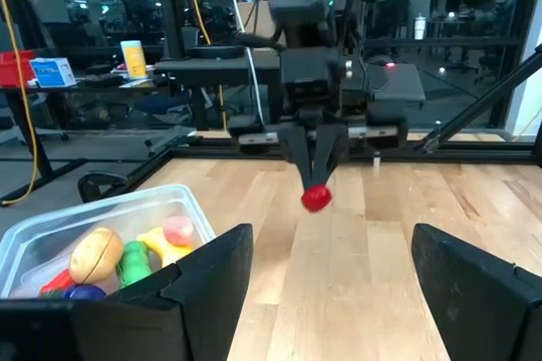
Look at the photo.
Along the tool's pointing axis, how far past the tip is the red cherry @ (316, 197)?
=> It's 147 millimeters.
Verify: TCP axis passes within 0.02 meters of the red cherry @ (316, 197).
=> no
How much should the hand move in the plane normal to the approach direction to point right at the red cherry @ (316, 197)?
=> Shift 1 millimeter left and 44 millimeters down.
